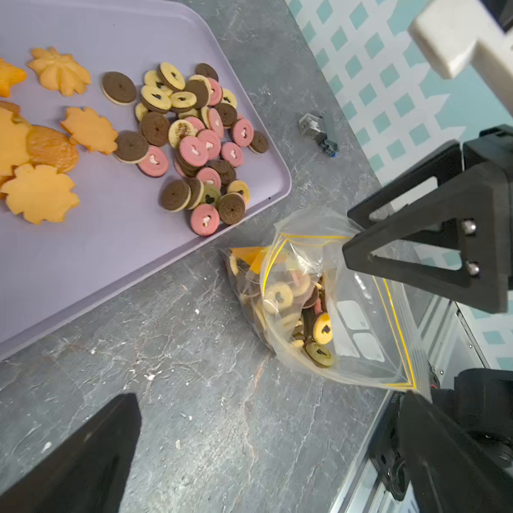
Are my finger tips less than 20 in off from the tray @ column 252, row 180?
Yes

